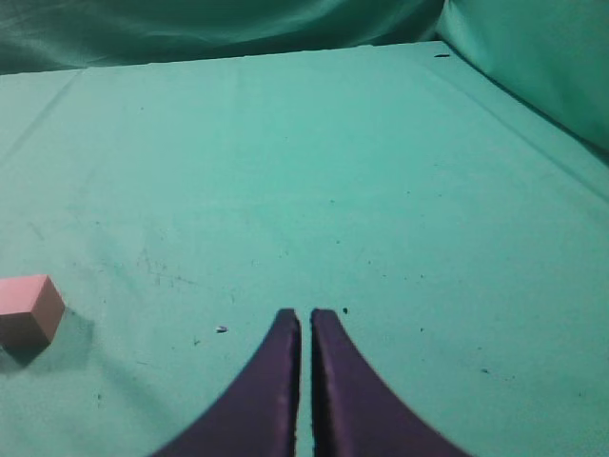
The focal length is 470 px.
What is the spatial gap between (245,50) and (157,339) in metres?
0.478

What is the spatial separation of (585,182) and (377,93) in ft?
0.744

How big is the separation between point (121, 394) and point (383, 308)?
0.142m

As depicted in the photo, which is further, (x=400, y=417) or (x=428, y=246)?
(x=428, y=246)

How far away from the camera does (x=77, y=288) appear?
0.970 feet

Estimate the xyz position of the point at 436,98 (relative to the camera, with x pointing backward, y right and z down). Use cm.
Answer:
(-47.5, 13.1, -11.4)

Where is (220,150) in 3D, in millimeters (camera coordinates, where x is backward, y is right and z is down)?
(-426, -79, -55)

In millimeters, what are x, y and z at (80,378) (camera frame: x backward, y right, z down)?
(-244, -117, 86)

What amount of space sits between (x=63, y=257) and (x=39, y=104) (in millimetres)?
322

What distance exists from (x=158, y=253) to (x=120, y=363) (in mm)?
85

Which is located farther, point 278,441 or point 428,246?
point 428,246

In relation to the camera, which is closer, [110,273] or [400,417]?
[400,417]

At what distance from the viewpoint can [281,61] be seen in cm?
60.0

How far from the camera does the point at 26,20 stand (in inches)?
24.07

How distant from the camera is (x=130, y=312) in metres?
0.275

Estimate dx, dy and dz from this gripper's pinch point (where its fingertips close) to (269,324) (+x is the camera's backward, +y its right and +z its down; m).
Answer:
(-0.138, -0.019, 0.037)

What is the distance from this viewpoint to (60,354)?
0.256m

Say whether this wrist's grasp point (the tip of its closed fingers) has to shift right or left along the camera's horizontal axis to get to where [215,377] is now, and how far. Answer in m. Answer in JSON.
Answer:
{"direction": "left", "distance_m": 0.044}

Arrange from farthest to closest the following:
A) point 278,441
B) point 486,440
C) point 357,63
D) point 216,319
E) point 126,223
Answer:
point 357,63 → point 126,223 → point 216,319 → point 486,440 → point 278,441

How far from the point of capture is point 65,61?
644mm

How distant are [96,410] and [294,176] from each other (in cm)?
21.8

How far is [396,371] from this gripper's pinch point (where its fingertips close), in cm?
12.9

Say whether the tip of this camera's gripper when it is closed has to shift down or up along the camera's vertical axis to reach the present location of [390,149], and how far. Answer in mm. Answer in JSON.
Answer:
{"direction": "up", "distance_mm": 79}

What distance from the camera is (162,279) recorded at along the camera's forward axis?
29.6 centimetres

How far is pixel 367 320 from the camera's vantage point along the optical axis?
25.5cm

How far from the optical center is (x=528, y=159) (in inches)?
14.65

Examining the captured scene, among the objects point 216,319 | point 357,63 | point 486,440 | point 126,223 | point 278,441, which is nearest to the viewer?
point 278,441
